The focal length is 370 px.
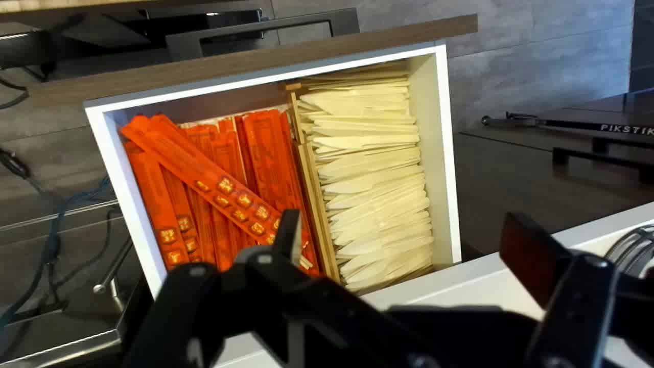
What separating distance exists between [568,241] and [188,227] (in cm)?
48.5

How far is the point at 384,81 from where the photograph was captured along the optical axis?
0.49 meters

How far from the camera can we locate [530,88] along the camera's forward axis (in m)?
1.43

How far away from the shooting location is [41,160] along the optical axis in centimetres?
103.2

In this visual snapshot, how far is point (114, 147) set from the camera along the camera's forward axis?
1.199 feet

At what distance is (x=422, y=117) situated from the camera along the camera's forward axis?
1.628 ft

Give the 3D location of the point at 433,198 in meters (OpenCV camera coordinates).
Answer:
(0.145, 0.018, 0.520)

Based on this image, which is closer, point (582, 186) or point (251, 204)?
point (251, 204)

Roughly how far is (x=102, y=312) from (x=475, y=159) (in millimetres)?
912

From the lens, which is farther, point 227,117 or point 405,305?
point 227,117

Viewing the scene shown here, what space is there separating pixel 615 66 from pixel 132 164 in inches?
71.72

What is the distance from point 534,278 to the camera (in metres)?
0.13

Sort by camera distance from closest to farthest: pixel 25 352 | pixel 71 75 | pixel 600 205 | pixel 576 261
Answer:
pixel 576 261 → pixel 25 352 → pixel 600 205 → pixel 71 75

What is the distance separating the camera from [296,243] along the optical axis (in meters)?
0.13

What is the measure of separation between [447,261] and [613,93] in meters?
1.51

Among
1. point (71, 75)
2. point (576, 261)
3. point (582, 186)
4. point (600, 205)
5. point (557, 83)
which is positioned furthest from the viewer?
point (557, 83)

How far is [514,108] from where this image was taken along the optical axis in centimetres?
143.3

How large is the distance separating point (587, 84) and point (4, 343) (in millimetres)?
1860

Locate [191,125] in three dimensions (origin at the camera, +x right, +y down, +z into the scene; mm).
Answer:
(-167, -73, 455)

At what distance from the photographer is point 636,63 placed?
5.022 feet

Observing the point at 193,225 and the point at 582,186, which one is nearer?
the point at 193,225

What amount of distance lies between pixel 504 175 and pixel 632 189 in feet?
0.78

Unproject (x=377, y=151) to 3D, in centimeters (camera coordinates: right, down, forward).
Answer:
(6.4, -4.5, 49.2)
